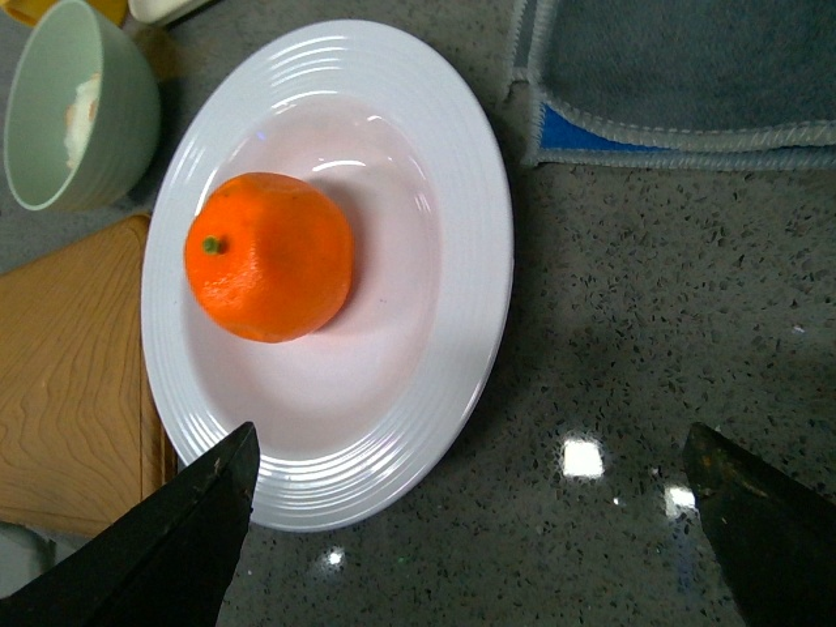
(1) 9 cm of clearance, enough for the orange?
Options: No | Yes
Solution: Yes
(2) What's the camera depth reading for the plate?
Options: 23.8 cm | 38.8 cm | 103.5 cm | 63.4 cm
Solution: 23.8 cm
